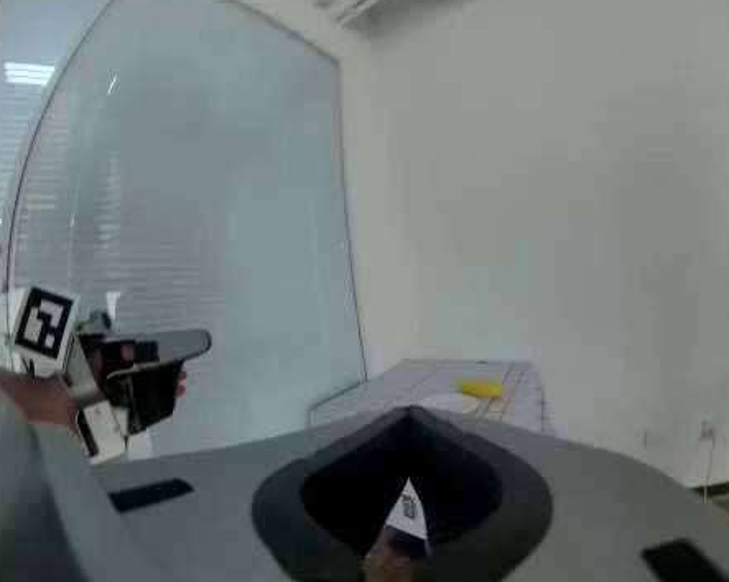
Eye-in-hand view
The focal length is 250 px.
| camera range to point 580,249 | 653 mm |
| camera range to point 377,349 | 1040 mm |
| camera range to point 482,99 | 836 mm |
